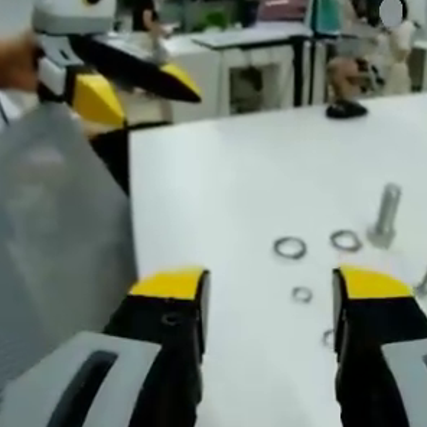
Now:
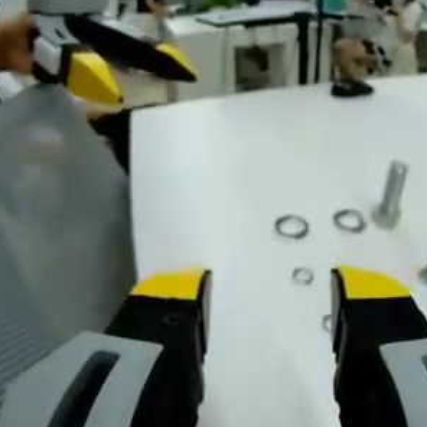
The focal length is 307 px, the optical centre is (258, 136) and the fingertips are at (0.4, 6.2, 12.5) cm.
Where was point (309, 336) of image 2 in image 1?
[309, 354]
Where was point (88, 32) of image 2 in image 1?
[92, 52]
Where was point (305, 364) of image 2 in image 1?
[303, 383]
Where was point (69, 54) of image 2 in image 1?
[74, 75]
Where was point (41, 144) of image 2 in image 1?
[42, 165]
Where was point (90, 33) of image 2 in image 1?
[94, 54]
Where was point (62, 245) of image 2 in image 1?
[67, 264]
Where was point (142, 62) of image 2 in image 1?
[145, 83]
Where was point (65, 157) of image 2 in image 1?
[67, 178]
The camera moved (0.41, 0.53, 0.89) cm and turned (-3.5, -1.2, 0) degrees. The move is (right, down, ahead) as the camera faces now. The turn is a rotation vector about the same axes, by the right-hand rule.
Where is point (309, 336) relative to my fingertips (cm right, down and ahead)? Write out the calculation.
In image 1: (309, 354)
Lens distortion: too large to triangulate
Estimated depth ≈ 18.4 cm
Right of the camera ≈ 3.7 cm
Down from the camera ≈ 14.4 cm
From the fingertips = (right, down, depth) - fingertips = (3.7, 14.4, 18.4) - (0.4, 6.2, 12.5) = (3.3, 8.2, 5.9) cm
Between the fingers? no
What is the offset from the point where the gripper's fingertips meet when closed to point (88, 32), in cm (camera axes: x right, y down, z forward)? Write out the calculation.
In image 1: (92, 52)
Lens distortion: too large to triangulate
Estimated depth ≈ 24.7 cm
Right of the camera ≈ -16.1 cm
Down from the camera ≈ -9.9 cm
From the fingertips = (right, down, depth) - fingertips = (-16.1, -9.9, 24.7) - (0.4, 6.2, 12.5) = (-16.5, -16.1, 12.2) cm
Between the fingers? no
